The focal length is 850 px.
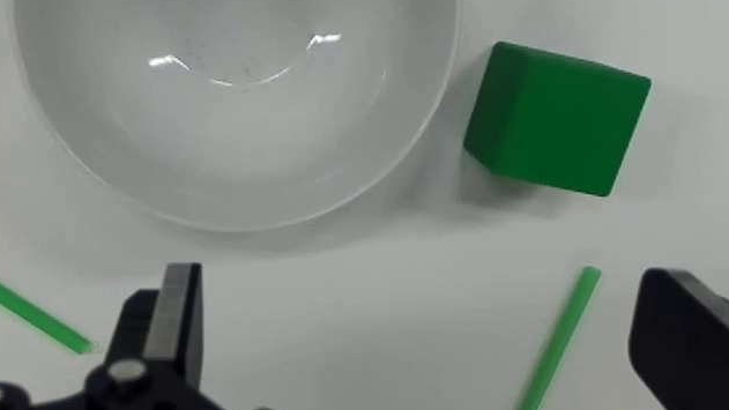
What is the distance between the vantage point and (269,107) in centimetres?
35.2

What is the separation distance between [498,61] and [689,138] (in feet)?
0.330

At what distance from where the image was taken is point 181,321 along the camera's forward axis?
13.1cm

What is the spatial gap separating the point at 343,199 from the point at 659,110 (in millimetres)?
164

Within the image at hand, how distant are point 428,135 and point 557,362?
0.430 feet

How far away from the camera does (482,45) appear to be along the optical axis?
1.221 feet

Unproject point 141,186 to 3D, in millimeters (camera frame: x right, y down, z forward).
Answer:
(-81, -7, 303)

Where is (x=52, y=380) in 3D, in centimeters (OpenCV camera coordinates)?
(-15.1, 8.5, 39.5)

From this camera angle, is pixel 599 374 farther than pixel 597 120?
Yes

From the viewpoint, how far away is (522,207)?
397mm

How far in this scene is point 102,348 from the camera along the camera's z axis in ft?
1.288

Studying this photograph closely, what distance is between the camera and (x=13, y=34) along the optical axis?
277 millimetres

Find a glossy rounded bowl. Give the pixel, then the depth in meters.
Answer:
(239, 17), 0.345 meters

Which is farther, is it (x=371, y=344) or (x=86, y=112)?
(x=371, y=344)

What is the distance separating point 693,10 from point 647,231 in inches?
3.92

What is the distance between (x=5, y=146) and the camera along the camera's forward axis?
0.361 m

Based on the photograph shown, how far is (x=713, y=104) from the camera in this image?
393mm

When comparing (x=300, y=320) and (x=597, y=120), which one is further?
(x=300, y=320)
